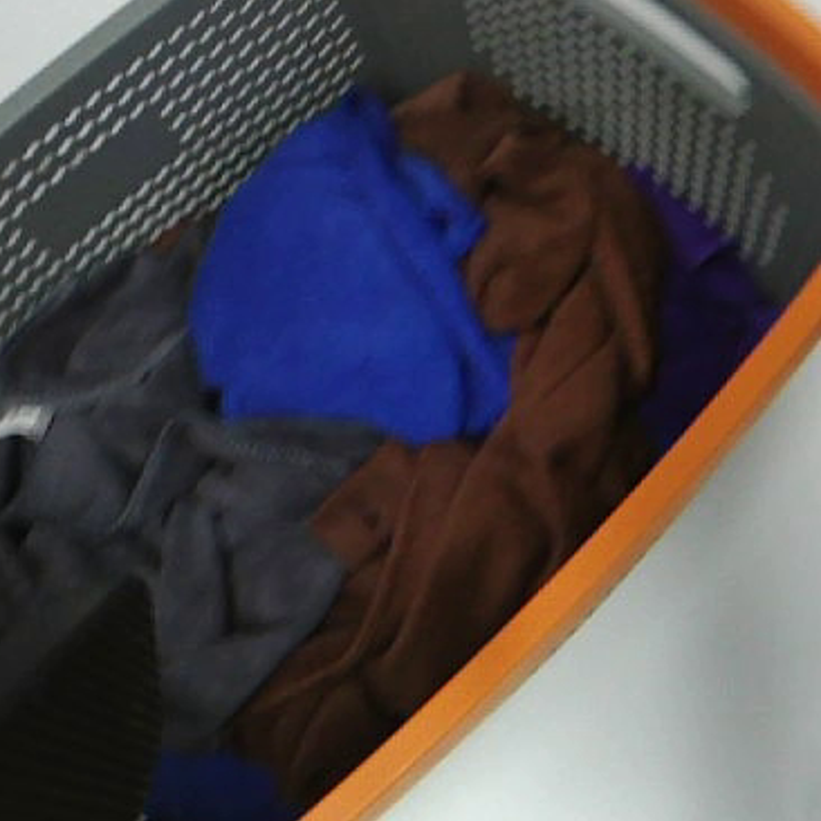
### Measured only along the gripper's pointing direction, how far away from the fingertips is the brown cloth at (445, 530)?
0.259 m

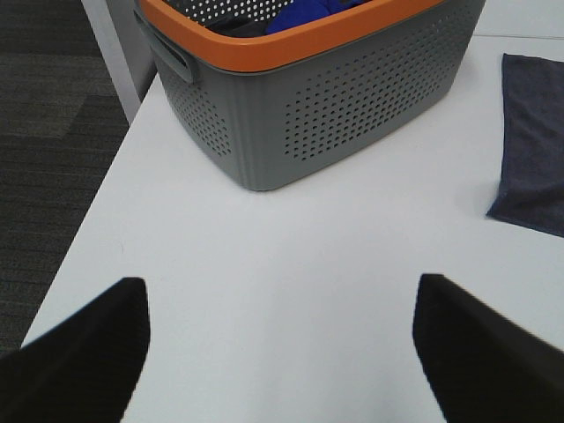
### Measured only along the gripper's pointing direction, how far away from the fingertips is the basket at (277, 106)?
0.279 m

